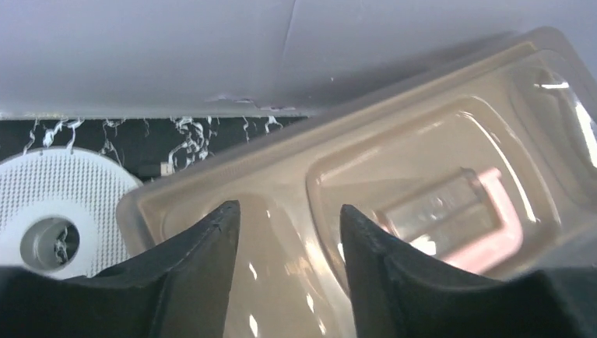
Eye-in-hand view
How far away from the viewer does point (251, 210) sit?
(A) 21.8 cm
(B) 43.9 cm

A

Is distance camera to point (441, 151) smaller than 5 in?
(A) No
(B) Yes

A

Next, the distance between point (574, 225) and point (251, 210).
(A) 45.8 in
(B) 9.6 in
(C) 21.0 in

B

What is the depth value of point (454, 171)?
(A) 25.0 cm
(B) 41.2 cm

A

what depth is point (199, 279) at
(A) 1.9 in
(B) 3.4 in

B

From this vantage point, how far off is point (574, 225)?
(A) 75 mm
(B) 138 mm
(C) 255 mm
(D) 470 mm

C

